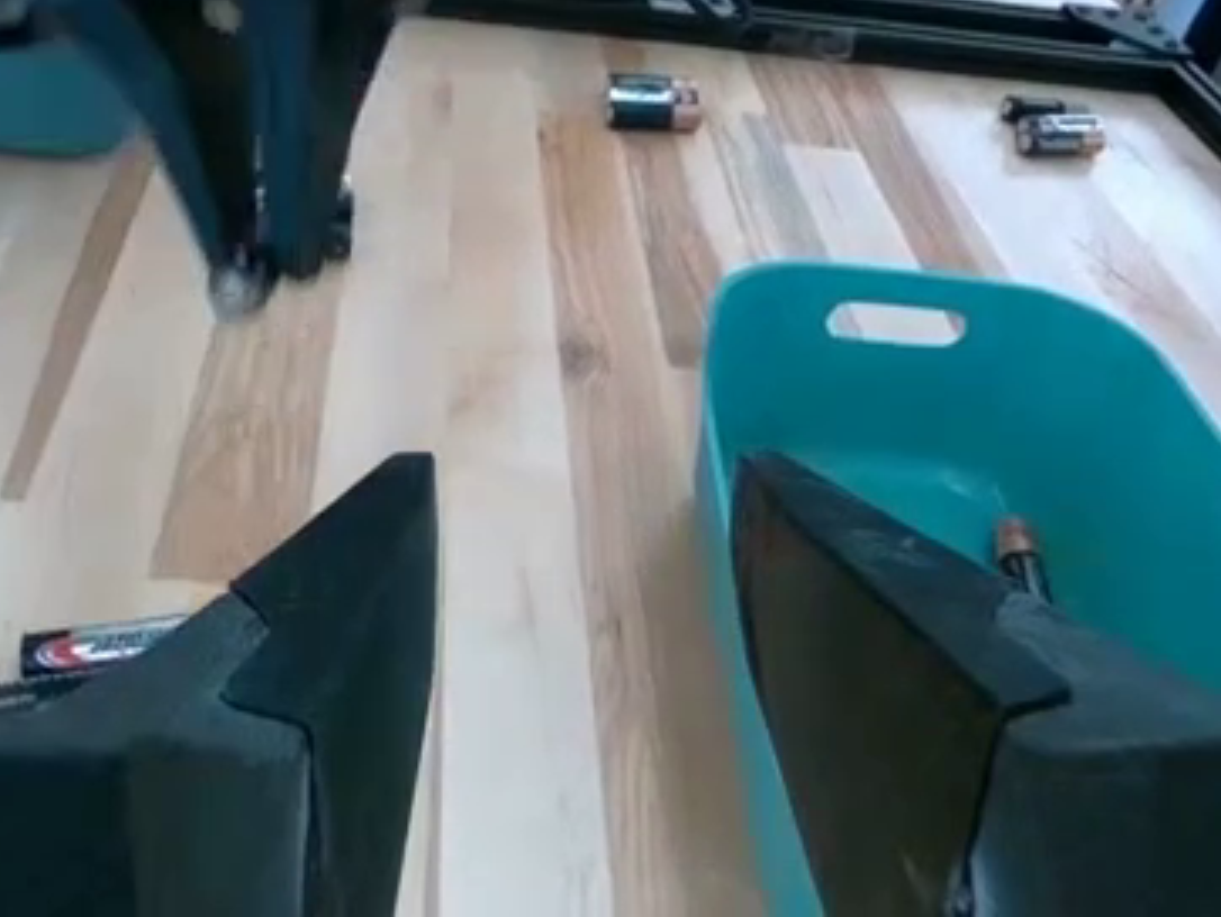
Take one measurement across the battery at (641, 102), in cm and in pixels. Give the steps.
Real size ≈ 4.8 cm
Edge pixels: (608, 102), (696, 102)
Size in pixels = 696 − 608 = 88 px
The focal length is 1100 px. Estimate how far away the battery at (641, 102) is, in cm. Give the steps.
Distance = focal length × real size / size in pixels = 1100 × 4.8 / 88 = 60.0 cm
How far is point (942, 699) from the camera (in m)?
0.06
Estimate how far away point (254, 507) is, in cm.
35.4
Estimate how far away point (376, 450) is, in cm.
38.0
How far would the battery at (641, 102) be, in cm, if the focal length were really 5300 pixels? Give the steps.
Distance = focal length × real size / size in pixels = 5300 × 4.8 / 88 = 289.1 cm
